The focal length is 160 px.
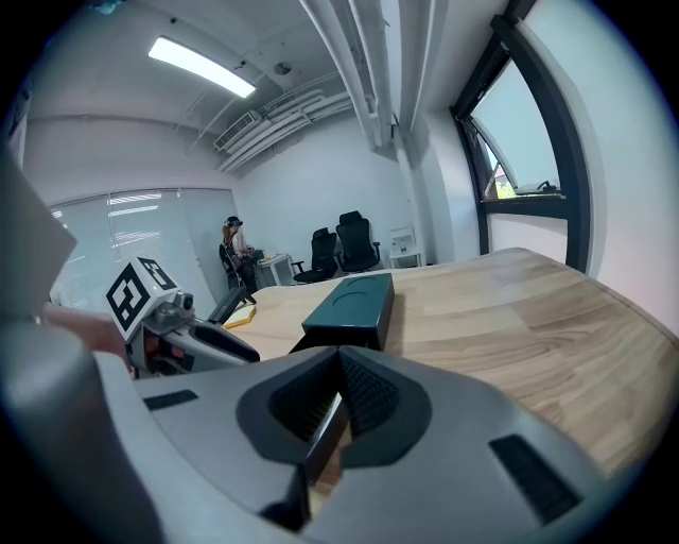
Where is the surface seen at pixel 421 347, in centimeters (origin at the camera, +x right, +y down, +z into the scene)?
(14.1, 13.4, 24.3)

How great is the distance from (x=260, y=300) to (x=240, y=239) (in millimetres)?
1978

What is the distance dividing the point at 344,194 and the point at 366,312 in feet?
8.130

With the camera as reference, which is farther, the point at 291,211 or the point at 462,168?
the point at 291,211

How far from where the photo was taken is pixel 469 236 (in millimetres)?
1173

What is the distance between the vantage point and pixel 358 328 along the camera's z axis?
248 millimetres

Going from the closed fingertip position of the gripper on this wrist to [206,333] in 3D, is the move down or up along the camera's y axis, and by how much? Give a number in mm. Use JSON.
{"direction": "down", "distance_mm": 34}

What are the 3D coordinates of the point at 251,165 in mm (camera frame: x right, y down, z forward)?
(-1774, -2112, 2658)

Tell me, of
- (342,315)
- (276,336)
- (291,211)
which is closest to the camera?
(342,315)

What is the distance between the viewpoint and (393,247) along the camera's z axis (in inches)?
82.31

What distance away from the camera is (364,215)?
242.6cm

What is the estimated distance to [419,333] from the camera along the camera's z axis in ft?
0.911

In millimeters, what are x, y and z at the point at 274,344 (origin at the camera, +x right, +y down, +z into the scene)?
(-165, 188, 366)

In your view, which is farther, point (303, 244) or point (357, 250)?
point (303, 244)

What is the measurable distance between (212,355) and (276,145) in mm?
3490

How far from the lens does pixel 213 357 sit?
4.94 inches

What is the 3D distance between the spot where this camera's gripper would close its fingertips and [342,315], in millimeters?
193

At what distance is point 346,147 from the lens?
7.109 feet

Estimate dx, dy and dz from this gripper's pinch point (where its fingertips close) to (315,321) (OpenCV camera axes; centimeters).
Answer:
(-4.0, 4.6, 19.2)

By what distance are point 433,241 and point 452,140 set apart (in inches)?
51.34

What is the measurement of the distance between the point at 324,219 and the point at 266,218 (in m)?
1.202

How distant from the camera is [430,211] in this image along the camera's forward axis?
1.832 metres

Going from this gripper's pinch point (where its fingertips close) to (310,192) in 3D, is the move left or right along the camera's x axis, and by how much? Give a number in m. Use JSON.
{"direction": "left", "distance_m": 0.495}

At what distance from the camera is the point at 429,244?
7.301 ft

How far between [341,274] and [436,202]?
1763 mm

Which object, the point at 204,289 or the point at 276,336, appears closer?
the point at 276,336

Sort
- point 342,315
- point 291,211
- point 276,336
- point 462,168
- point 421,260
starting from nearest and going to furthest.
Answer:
1. point 342,315
2. point 276,336
3. point 462,168
4. point 421,260
5. point 291,211
